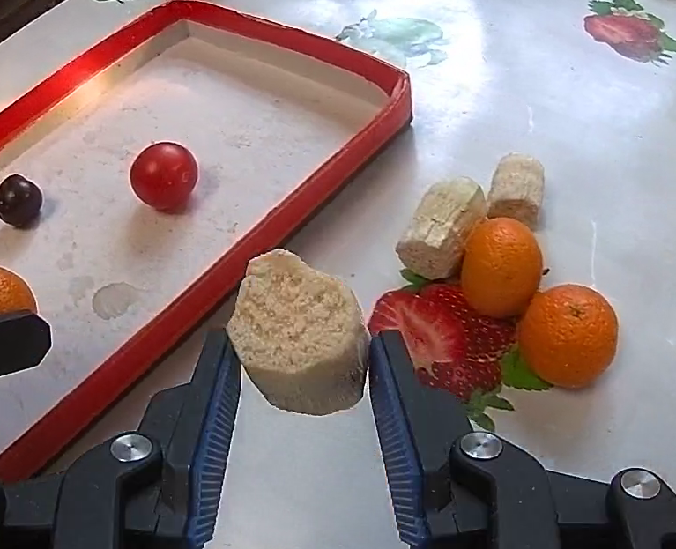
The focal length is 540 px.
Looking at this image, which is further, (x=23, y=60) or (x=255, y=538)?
(x=23, y=60)

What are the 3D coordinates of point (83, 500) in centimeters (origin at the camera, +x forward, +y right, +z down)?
(6.7, -3.6, 3.4)

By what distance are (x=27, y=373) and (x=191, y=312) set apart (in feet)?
0.285

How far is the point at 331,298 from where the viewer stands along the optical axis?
110mm

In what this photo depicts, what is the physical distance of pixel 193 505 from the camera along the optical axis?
0.075 m

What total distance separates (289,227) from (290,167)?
0.049 meters

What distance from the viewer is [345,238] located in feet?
0.769

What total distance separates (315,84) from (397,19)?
89 millimetres

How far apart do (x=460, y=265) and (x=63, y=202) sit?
20.8 centimetres

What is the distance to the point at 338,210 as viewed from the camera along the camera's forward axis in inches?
9.59

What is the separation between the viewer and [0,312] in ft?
0.487

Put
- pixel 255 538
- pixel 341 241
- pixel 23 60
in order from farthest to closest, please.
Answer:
pixel 23 60 > pixel 341 241 > pixel 255 538

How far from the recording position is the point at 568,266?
0.695 ft

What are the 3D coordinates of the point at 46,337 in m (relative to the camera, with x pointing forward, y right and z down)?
(0.154, -0.092, 0.023)

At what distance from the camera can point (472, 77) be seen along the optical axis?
0.288m

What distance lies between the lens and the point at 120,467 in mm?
75

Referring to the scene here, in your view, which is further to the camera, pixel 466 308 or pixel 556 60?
pixel 556 60

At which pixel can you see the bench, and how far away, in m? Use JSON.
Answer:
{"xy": [596, 144], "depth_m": 0.248}
